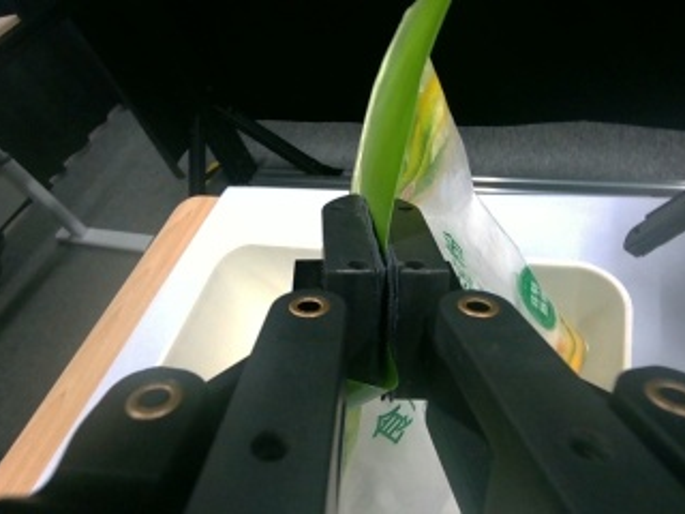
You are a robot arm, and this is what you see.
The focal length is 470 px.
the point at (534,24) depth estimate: 109.5 centimeters
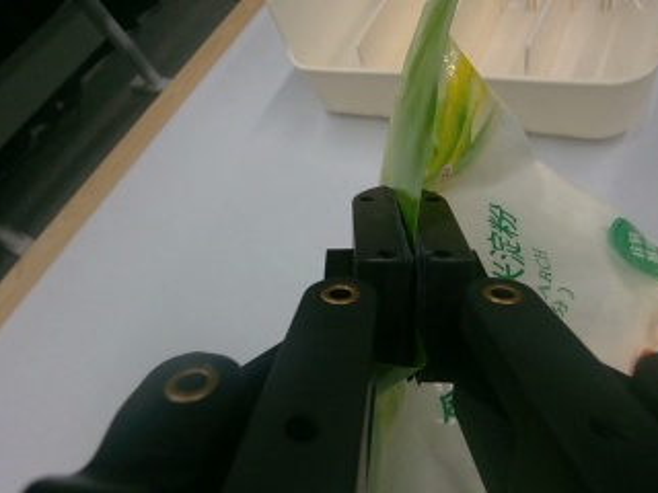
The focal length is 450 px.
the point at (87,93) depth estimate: 214.5 centimeters
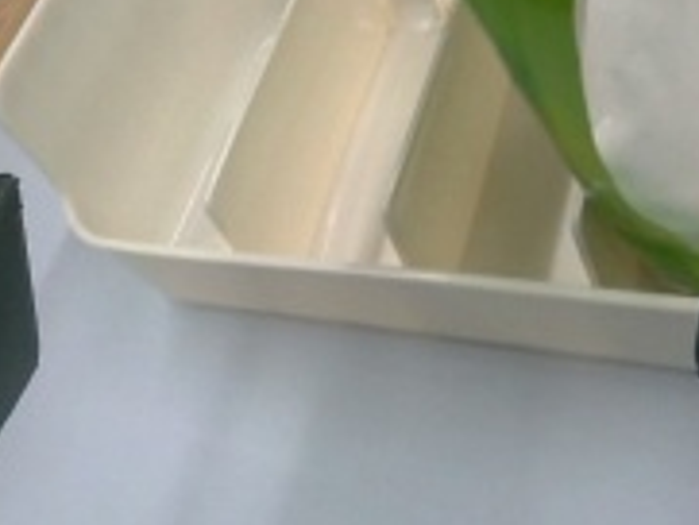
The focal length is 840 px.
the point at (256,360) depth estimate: 27.0 centimeters
